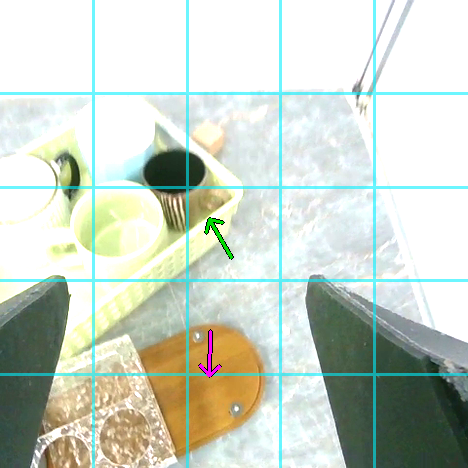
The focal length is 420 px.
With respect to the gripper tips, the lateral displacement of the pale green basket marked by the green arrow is 1.9 cm right.
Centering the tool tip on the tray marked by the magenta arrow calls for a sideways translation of 1.9 cm right.
